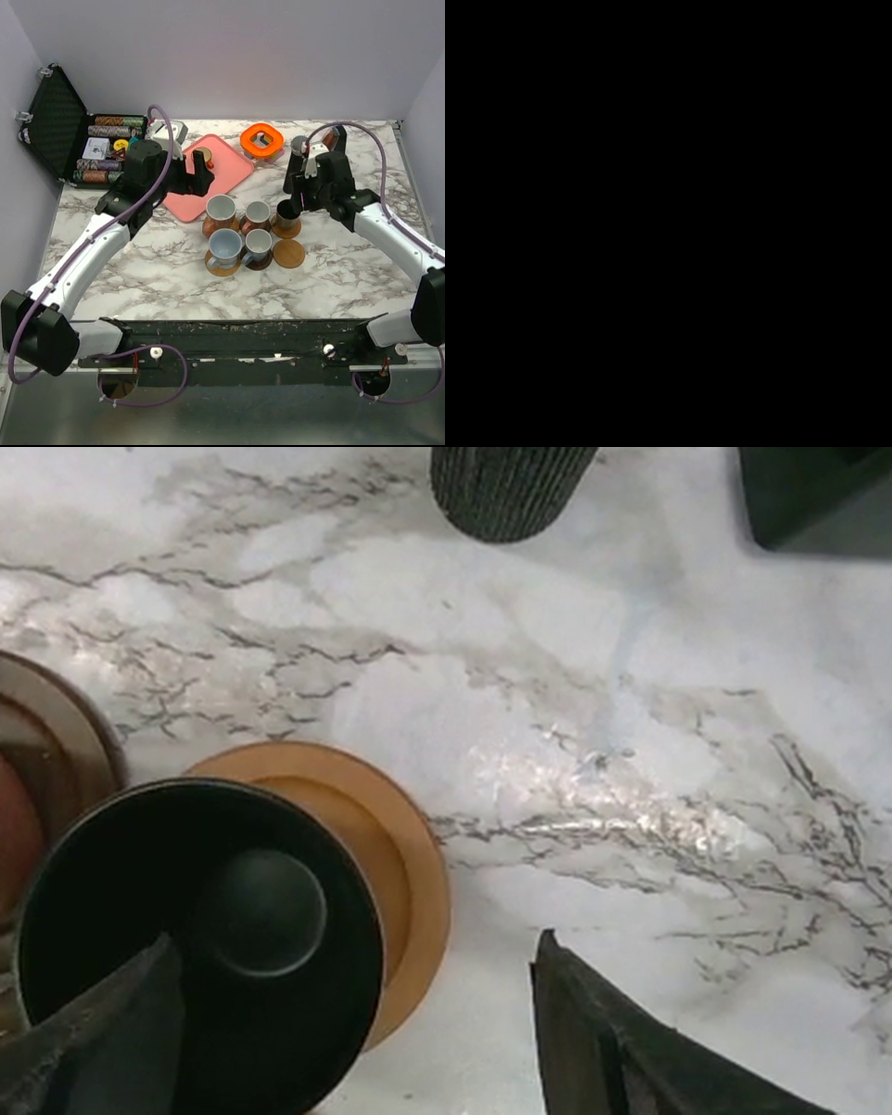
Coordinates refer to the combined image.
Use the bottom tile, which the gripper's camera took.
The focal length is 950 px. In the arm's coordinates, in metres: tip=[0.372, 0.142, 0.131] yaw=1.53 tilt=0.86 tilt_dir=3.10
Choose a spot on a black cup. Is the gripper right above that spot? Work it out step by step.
Black cup: at (201, 961)
Going straight down, the gripper lands at: (362, 952)
Gap right in the image ≈ -0.046 m
Gap up in the image ≈ -0.010 m
Image right, in the arm's axes = (cos(yaw), sin(yaw)) = (cos(1.53), sin(1.53)) = (0.041, 0.999)
Image up, in the arm's axes = (-sin(yaw), cos(yaw)) = (-0.999, 0.041)
Move = gap right * image right + gap up * image up = -0.046 * (0.041, 0.999) + (-0.010) * (-0.999, 0.041) = (0.008, -0.046) m
Target = tip + move = (0.372, 0.142) + (0.008, -0.046) = (0.380, 0.096) m
Length of the move = sqrt(0.008^2 + (-0.046)^2) = 0.047 m
Lined up (within 0.02 m)? 0.047 >= 0.02, so no
